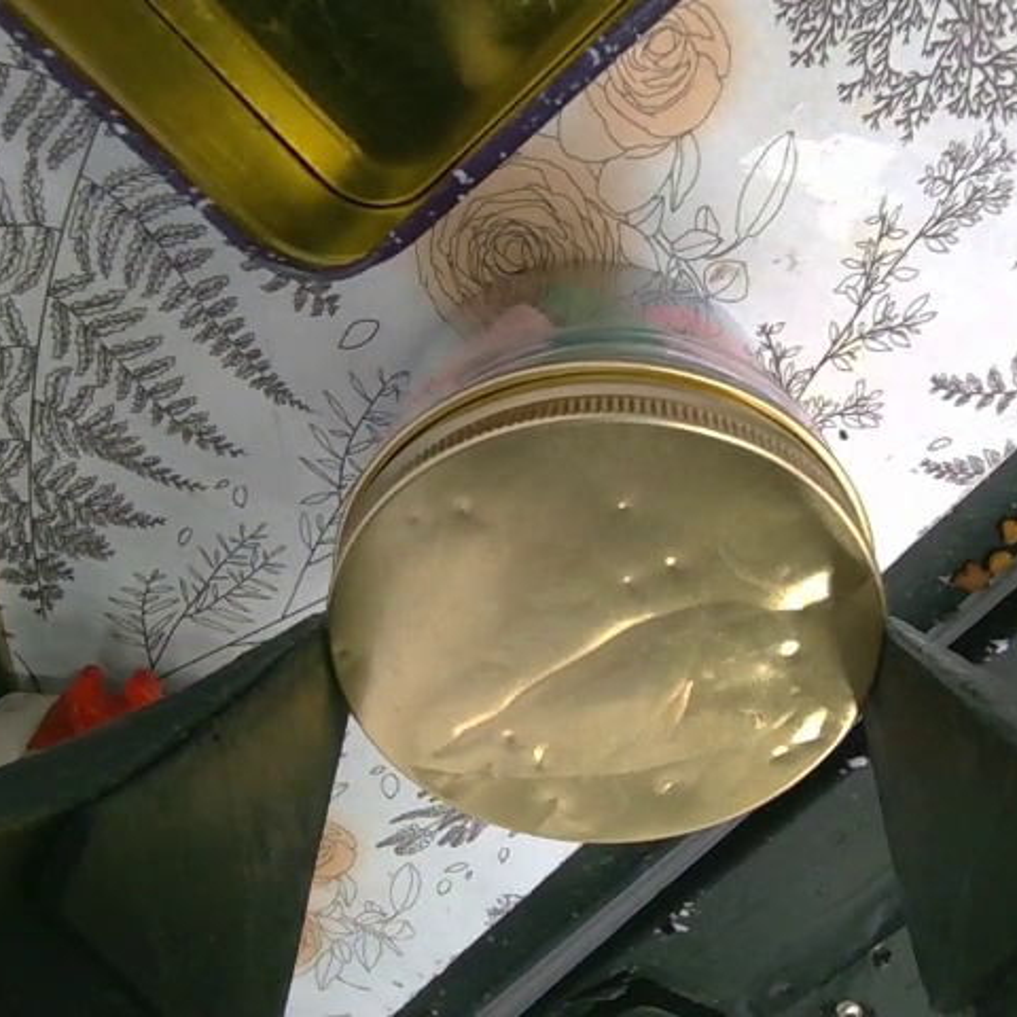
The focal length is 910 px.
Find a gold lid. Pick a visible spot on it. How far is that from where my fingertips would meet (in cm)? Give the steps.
Where the fingertips would meet: pixel (607, 633), depth ≈ 14.9 cm
Gold lid: pixel (607, 594), depth ≈ 12.6 cm
Forward = object depth - fingertip depth = 12.6 - 14.9 = -2.3 cm
Right of the fingertips ≈ 0.0 cm
Down from the fingertips ≈ -0.8 cm
Straight-line distance = sqrt(forward^2 + right^2 + down^2) = sqrt((-2.3)^2 + 0.0^2 + (-0.8)^2) = 2.4 cm
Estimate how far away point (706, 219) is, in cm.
17.5
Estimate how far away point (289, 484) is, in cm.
19.5
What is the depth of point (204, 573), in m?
0.20
